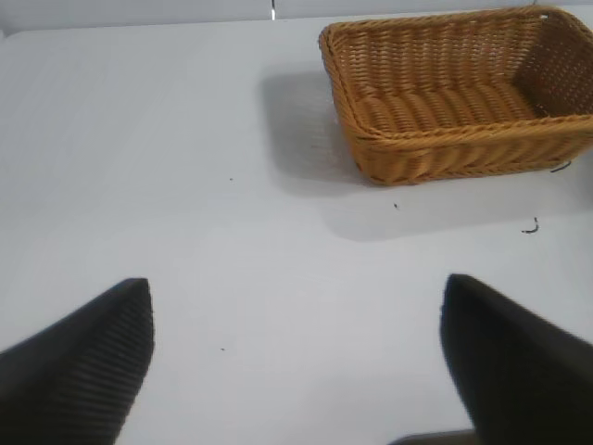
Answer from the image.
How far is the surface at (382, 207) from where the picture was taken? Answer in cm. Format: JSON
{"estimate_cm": 42.1}
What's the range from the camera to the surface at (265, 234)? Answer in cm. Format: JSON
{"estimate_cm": 40.0}
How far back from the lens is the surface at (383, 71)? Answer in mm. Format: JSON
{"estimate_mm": 492}
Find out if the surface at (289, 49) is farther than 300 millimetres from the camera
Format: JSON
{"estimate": true}
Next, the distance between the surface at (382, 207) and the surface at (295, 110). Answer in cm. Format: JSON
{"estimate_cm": 15.1}
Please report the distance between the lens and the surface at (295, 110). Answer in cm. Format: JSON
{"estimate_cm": 50.1}
